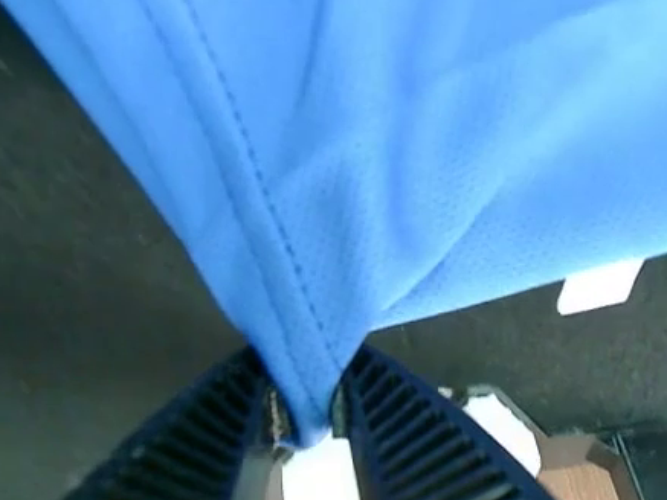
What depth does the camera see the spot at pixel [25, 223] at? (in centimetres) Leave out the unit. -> 18.3
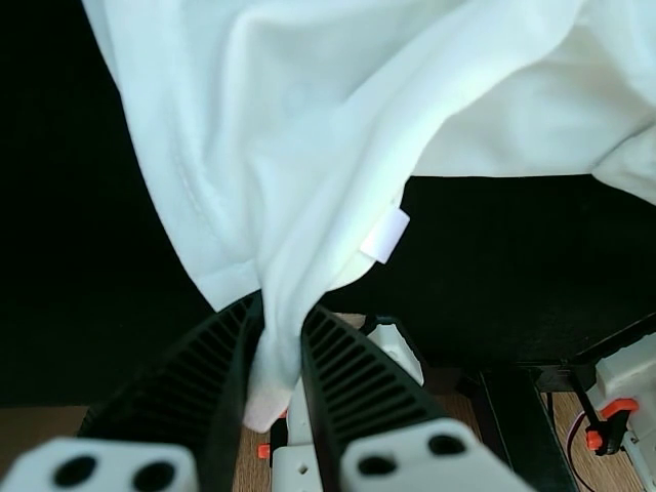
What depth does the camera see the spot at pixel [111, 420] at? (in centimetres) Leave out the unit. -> 7.9
